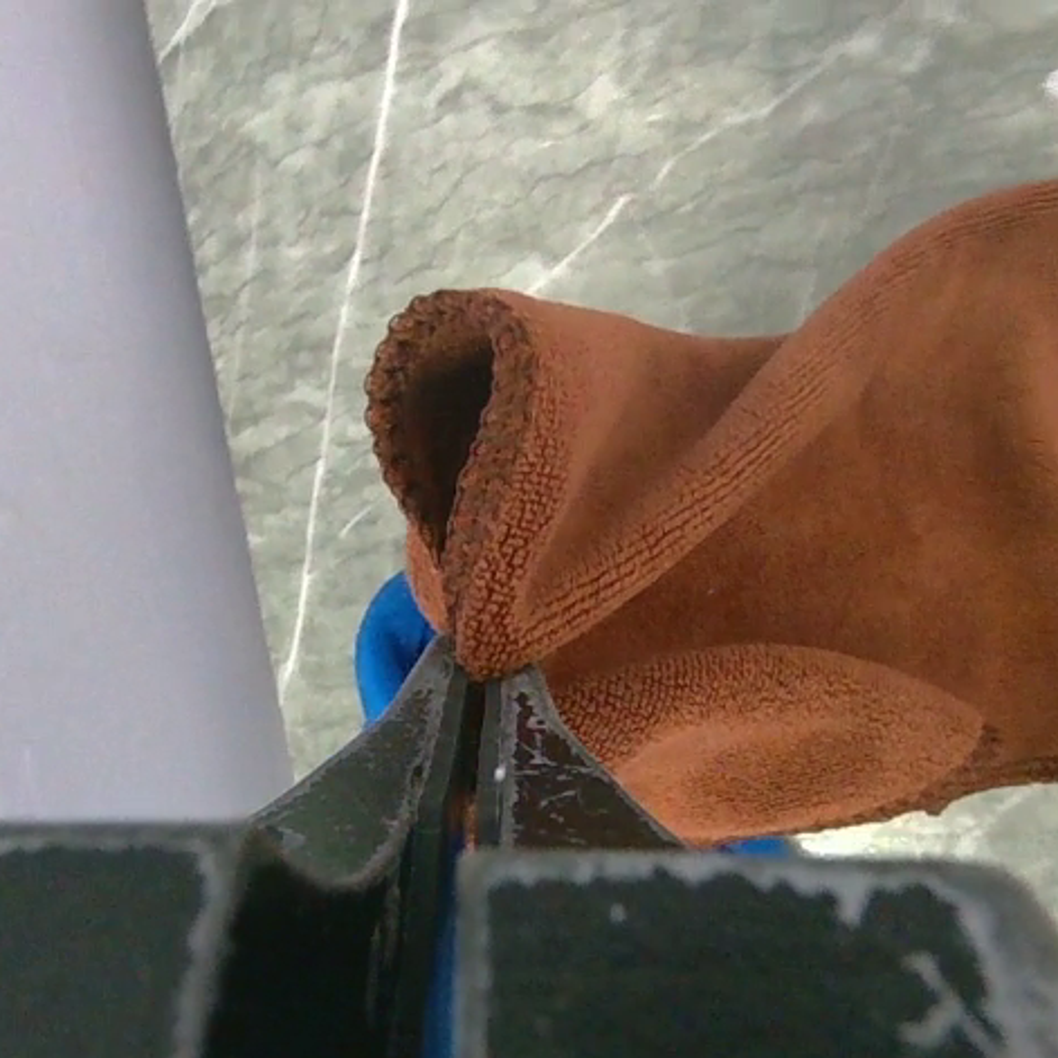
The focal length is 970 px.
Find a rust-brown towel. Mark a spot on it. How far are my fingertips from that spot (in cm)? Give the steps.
Where the fingertips would meet: pixel (490, 659), depth: about 14.9 cm
Rust-brown towel: pixel (1018, 495), depth: about 24.4 cm
Ahead = object depth - fingertip depth = 24.4 - 14.9 = 9.5 cm
Right of the fingertips: about 12.9 cm
Down from the fingertips: about -3.0 cm
Distance = sqrt(ahead^2 + right^2 + down^2) = sqrt(9.5^2 + 12.9^2 + (-3.0)^2) = 16.3 cm
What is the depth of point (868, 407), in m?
0.24
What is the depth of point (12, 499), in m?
0.30
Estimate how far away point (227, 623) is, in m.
0.38
